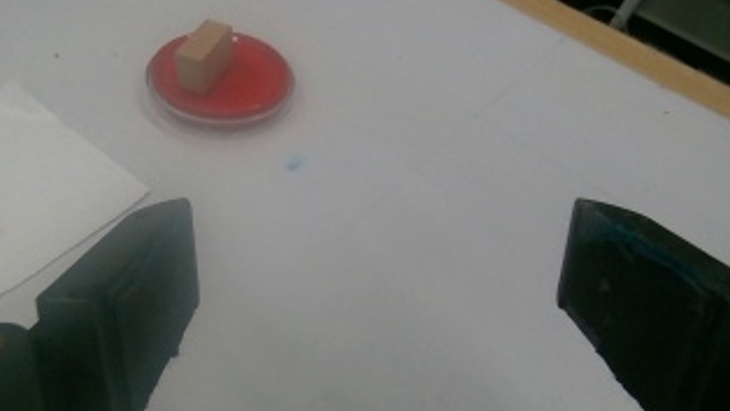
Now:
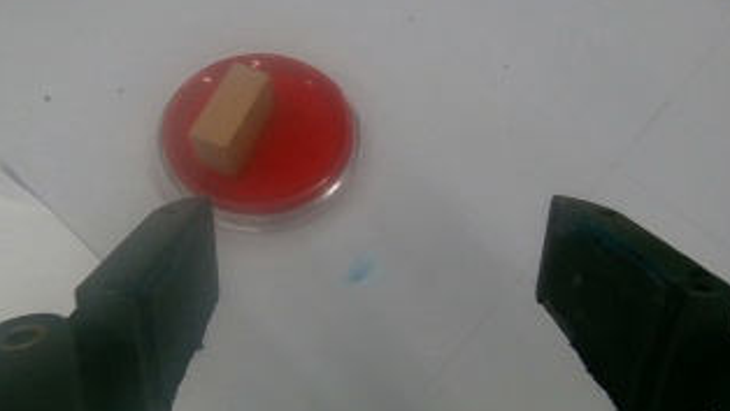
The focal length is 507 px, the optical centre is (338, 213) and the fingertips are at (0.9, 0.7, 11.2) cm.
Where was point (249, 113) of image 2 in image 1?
[218, 43]
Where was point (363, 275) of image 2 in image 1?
[298, 165]
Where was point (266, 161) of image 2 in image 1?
[227, 88]
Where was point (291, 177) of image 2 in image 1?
[245, 99]
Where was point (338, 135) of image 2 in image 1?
[279, 80]
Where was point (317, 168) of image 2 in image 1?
[264, 96]
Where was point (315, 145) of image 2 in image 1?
[262, 83]
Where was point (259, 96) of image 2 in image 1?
[224, 37]
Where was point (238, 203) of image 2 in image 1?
[205, 111]
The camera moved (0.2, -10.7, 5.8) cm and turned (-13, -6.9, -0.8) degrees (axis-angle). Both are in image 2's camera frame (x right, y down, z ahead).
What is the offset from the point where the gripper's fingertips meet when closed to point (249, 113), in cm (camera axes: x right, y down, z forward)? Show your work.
In image 1: (218, 43)
Lens distortion: small
Corrected for the turn = (218, 43) rotated by (13, 6.9, 0.8) degrees = (275, -94)
Disparity in y = -94 - 113 = -207 px
Pixels from centre = -94 - 213 = -307 px
Depth = (focal length * move down - pixels from centre * move ahead) / disparity = (507 * (-10.7) - (-307) * 5.8) / (-207) = (-5424.9 - (-1780.6)) / (-207) = -3644.3 / (-207) = 17.6 cm
Right of the camera = (x - centre x) * depth / focal length = (249 - 338) * 17.6 / 507 = -3.1 cm
Down from the camera = (y - centre y) * depth / focal length = (113 - 213) * 17.6 / 507 = -3.5 cm
Offset = (right, down, depth) - fingertips = (-3.1, -3.5, 17.6) - (0.9, 0.7, 11.2) = (-4.0, -4.2, 6.4) cm
Between the fingers? no
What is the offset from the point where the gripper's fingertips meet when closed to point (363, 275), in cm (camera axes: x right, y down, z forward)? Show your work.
In image 1: (298, 165)
Lens distortion: small
Corrected for the turn = (298, 165) rotated by (13, 6.9, 0.8) degrees = (360, 44)
Disparity in y = 44 - 275 = -231 px
Pixels from centre = 44 - 213 = -169 px
Depth = (focal length * move down - pixels from centre * move ahead) / disparity = (507 * (-10.7) - (-169) * 5.8) / (-231) = (-5424.9 - (-980.2)) / (-231) = -4444.7 / (-231) = 19.2 cm
Right of the camera = (x - centre x) * depth / focal length = (363 - 338) * 19.2 / 507 = 0.9 cm
Down from the camera = (y - centre y) * depth / focal length = (275 - 213) * 19.2 / 507 = 2.3 cm
Offset = (right, down, depth) - fingertips = (0.9, 2.3, 19.2) - (0.9, 0.7, 11.2) = (0.0, 1.6, 8.0) cm
Between the fingers? no
